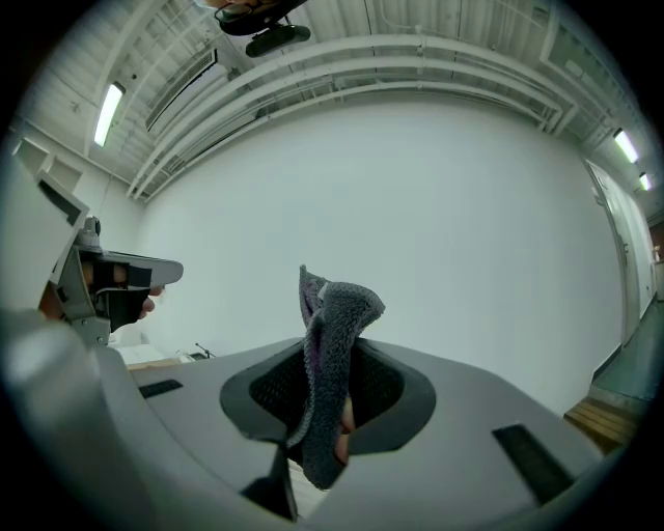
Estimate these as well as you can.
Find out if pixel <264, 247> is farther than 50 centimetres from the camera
yes

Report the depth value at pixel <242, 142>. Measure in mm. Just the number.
1179

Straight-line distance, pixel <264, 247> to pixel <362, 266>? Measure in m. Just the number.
0.522

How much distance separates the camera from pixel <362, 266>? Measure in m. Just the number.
0.648

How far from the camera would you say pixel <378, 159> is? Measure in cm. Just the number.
76.3

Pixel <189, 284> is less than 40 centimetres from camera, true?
no

